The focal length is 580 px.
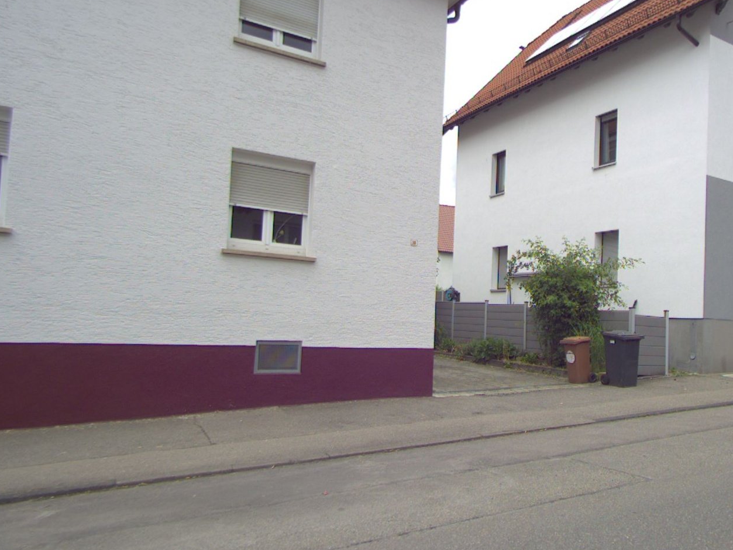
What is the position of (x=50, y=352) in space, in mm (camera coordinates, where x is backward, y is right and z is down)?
(-7376, -3779, 904)

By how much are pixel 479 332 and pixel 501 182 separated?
580cm

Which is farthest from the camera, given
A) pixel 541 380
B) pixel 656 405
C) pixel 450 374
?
pixel 450 374

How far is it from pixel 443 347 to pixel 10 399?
39.2 feet

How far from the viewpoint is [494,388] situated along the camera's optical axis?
1007 cm

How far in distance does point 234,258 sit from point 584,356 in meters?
7.21

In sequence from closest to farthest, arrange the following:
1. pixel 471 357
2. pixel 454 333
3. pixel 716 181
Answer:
1. pixel 716 181
2. pixel 471 357
3. pixel 454 333

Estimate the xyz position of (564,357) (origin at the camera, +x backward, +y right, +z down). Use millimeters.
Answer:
(-11508, 4103, 1638)

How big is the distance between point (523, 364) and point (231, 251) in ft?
26.2

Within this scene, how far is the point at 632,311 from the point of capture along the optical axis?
11816mm

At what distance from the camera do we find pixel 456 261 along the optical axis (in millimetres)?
21957

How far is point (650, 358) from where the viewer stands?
1203cm

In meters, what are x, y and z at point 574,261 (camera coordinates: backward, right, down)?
(-13.88, 5.19, -0.34)

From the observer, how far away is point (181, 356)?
8.01m

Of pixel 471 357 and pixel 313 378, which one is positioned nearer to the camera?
pixel 313 378

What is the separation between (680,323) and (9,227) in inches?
513

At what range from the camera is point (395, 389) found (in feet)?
30.7

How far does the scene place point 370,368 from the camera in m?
9.21

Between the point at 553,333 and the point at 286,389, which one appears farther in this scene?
the point at 553,333

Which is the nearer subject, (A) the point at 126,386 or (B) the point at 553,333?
(A) the point at 126,386

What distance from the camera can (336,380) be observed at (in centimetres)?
893

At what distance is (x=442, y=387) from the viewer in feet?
33.6

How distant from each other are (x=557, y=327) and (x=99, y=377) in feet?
31.0
